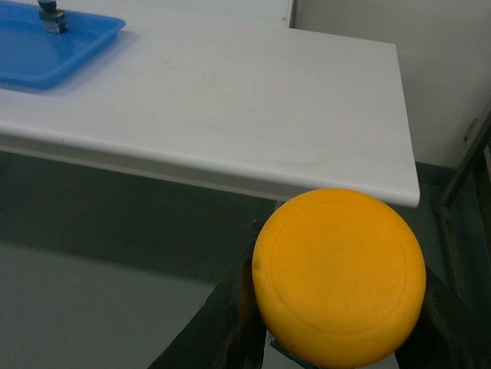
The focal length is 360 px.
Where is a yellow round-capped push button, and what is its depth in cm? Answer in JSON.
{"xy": [338, 268], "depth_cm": 7.3}
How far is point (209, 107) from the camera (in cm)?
57.1
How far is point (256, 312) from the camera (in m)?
0.074
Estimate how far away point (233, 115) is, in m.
0.563
